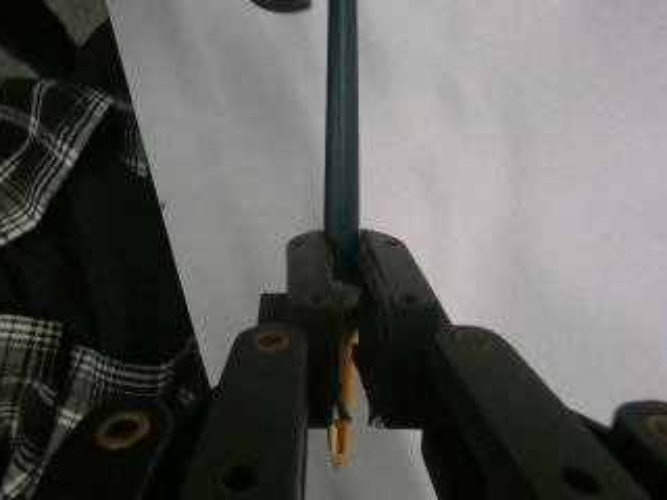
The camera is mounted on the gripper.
**How far is the dark blue shaft at x=340, y=134 from me, looking through this camera? Round it.**
11 cm

**Please verify whether the lens is less than 11 cm from the surface at x=570, y=48. (yes/no)**
no

**What's the camera's distance to the surface at x=655, y=392? Round it.**
16 cm

